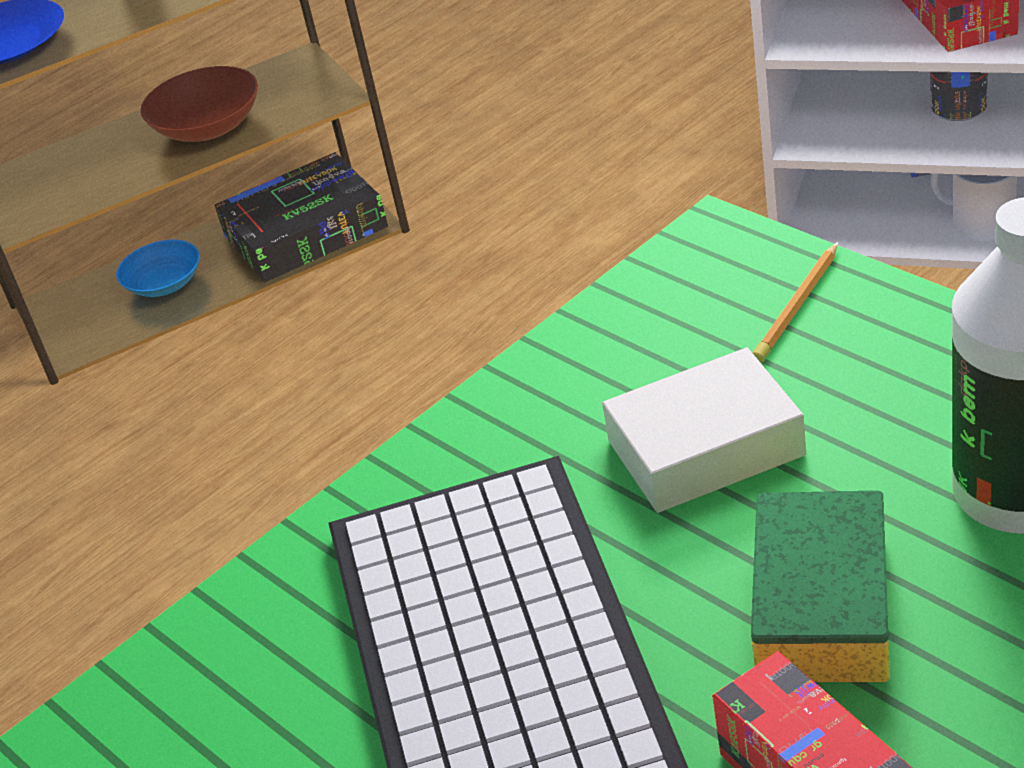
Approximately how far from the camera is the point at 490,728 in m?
0.81

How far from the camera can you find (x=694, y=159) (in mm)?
2657

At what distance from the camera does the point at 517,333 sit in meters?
2.40

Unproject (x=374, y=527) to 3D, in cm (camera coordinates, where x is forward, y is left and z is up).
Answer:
(92.3, 7.3, -7.6)

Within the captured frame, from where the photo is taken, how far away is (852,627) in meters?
0.80

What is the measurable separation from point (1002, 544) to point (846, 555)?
0.09 meters

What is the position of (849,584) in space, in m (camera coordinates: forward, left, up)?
(0.817, -0.158, -0.094)

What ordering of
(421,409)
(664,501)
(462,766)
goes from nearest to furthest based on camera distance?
(462,766) < (664,501) < (421,409)

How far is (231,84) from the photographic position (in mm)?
2536

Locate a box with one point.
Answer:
[704, 429]

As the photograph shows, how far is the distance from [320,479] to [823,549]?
4.771ft

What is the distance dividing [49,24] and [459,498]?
1586 mm

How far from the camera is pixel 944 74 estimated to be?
2287 mm

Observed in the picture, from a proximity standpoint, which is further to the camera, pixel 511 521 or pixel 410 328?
pixel 410 328

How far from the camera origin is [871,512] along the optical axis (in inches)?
33.46

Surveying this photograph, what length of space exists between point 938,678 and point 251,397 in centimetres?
167.6

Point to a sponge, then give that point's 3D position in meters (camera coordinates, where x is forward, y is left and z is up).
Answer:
[822,584], at (0.820, -0.146, -0.094)

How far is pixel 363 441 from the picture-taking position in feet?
7.48

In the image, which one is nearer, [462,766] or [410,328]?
[462,766]
